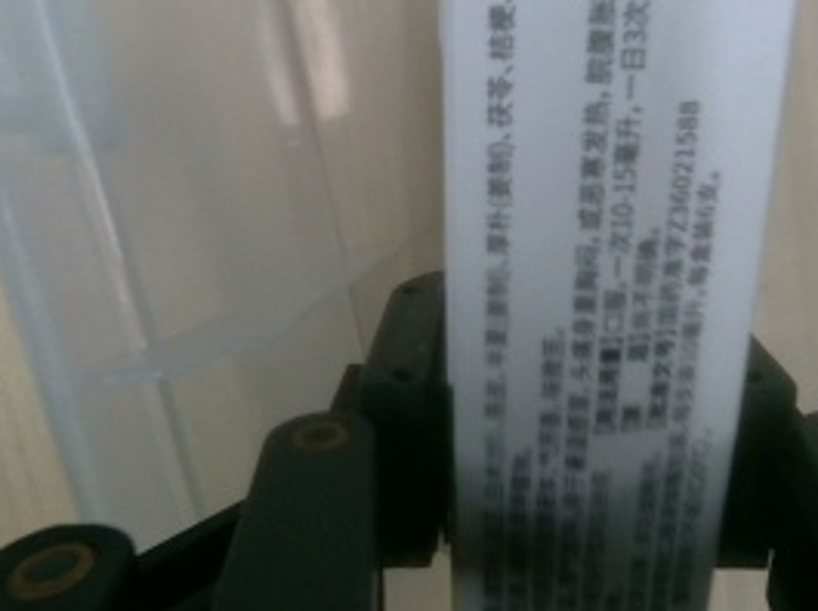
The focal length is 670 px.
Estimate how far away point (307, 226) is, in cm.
17.4
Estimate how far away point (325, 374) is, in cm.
18.2
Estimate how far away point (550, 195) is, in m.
0.060
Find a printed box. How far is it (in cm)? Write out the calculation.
Position in the image: (618, 220)
Endpoints: (446, 280), (757, 280)
Size in the image = 757 - 446 = 311 px
True size ≈ 3.0 cm
Depth = focal length × true size / size in the image = 670 × 3.0 / 311 = 6.5 cm
